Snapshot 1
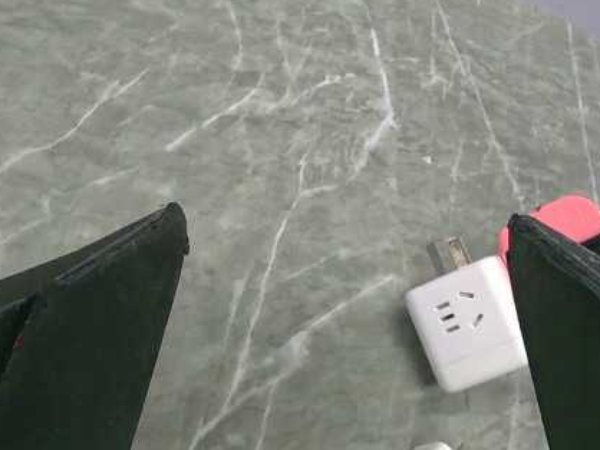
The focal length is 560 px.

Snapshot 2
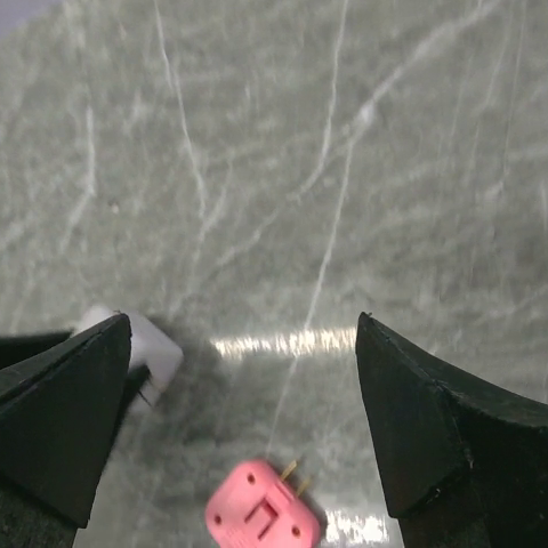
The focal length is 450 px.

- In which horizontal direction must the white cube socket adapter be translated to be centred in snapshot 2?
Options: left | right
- right
